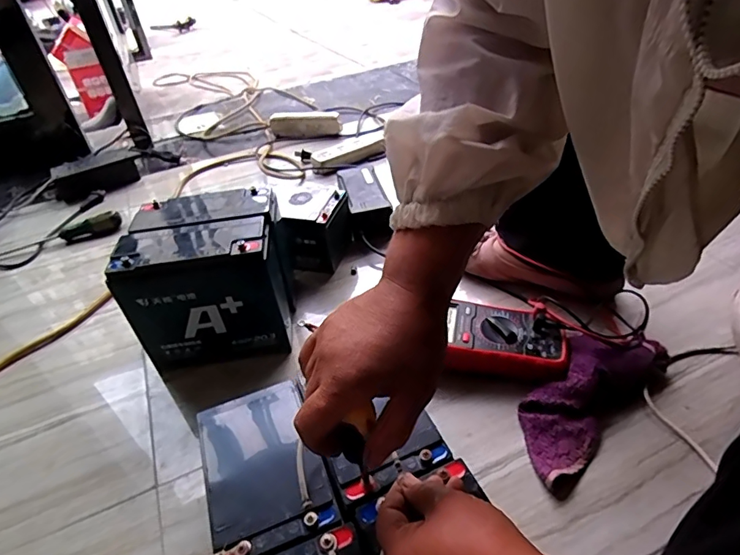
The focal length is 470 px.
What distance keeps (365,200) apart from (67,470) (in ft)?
1.812

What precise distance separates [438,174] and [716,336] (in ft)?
1.631

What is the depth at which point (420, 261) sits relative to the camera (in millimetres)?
320

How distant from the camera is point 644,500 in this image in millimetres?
447

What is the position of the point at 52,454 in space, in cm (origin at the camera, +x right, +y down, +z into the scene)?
(-37.2, 20.8, 55.4)

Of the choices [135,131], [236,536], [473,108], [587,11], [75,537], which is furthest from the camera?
[135,131]

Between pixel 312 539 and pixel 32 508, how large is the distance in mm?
351

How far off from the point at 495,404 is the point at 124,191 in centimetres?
89.1

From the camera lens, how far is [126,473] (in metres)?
0.521

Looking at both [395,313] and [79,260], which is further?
[79,260]

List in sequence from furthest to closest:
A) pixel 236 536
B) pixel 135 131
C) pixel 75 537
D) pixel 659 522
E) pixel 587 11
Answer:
pixel 135 131 → pixel 75 537 → pixel 659 522 → pixel 236 536 → pixel 587 11

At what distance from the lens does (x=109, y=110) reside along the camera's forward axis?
1.591 meters

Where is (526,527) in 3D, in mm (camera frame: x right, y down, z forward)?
(146, 234, 441)

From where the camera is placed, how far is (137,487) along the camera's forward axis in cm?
50.8

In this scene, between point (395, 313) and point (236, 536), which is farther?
point (236, 536)

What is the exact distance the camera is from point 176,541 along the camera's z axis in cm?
46.1

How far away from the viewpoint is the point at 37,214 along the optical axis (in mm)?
967

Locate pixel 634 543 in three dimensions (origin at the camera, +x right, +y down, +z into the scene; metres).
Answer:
(0.235, 0.236, 0.420)

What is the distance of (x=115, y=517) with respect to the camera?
1.598 ft

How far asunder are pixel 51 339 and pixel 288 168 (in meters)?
0.545

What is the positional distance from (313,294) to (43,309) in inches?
16.77

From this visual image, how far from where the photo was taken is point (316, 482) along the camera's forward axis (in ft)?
1.263
